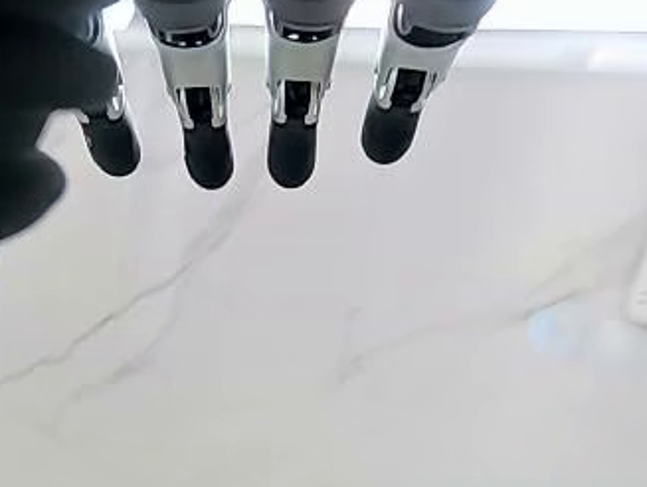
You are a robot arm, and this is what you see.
Relative to the camera, pixel [309, 157] sits at a depth of 20 centimeters.
From the viewpoint of this photo, pixel [48, 167] is 7 centimeters away.
Pixel [289, 175] lies at roughly 21 centimeters from the camera.
Pixel [188, 115] appears at a camera distance of 17 centimeters.
Between pixel [299, 84] and pixel [404, 14], the one that comes first in depth is pixel [404, 14].
By my estimate, pixel [4, 260] is 136 centimeters from the camera.
Taking depth into account, pixel [188, 115] and pixel [309, 157] are 5 centimeters apart.
